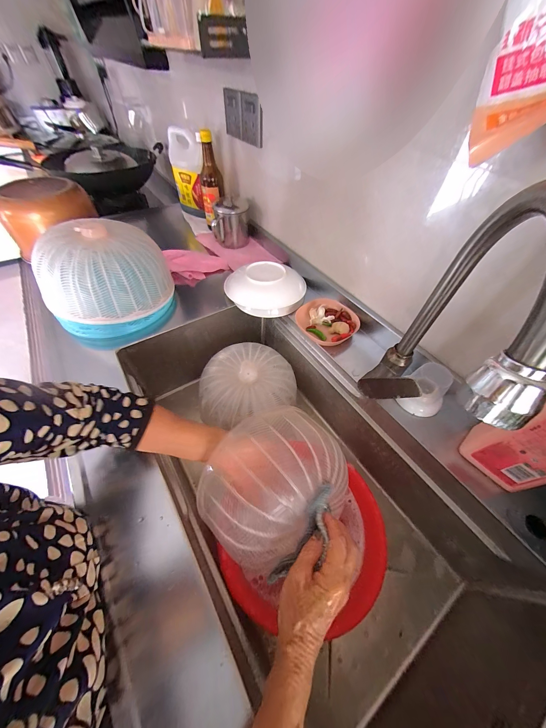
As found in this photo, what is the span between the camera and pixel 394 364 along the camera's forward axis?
0.399m

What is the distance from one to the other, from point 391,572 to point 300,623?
327mm

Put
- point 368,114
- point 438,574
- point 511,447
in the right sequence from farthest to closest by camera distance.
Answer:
point 368,114
point 438,574
point 511,447

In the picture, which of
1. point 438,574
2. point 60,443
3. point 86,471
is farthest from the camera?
point 438,574

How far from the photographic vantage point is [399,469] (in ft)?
1.551

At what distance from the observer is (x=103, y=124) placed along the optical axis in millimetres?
1622

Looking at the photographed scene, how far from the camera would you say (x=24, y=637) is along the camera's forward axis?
0.166 meters

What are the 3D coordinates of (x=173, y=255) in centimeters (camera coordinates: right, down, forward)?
(-27.7, -30.2, 68.1)

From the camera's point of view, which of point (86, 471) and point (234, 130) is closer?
point (86, 471)

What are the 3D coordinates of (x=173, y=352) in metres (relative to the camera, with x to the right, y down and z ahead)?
(-0.238, -0.027, 0.585)

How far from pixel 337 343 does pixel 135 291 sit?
423 millimetres

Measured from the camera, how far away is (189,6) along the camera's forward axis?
20.38 inches

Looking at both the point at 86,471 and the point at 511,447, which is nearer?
the point at 511,447

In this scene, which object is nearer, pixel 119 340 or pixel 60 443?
pixel 60 443

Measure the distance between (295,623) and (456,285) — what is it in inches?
15.64

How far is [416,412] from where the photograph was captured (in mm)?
433

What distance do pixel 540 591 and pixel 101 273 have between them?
2.792 ft

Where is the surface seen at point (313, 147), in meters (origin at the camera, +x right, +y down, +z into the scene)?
(0.110, -0.589, 0.665)

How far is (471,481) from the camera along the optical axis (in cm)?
38.5

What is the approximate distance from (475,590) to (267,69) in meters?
1.116

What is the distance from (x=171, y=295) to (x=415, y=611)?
76.7 cm

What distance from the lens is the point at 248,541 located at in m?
0.297

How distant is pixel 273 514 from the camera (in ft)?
0.970
